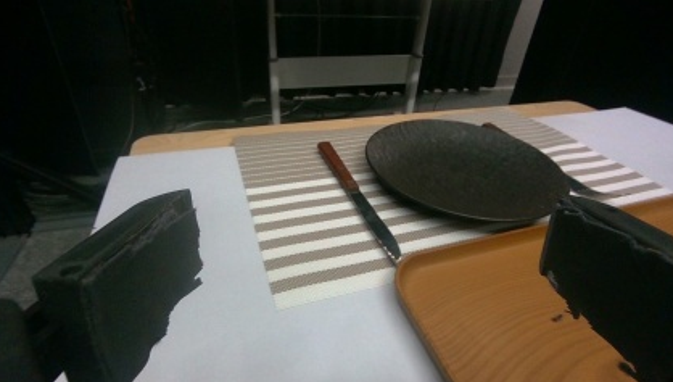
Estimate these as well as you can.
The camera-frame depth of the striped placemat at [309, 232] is 29.8 cm.
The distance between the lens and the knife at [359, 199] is 33.4 cm.
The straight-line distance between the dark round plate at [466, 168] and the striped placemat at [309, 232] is 19.8 cm.
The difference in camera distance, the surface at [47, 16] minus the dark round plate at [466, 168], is 59.1 cm.
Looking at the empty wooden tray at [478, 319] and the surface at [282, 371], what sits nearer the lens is the surface at [282, 371].
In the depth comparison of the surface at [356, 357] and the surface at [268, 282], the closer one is the surface at [356, 357].
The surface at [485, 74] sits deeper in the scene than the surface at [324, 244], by 215.6 cm.
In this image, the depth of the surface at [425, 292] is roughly 24.7 cm.
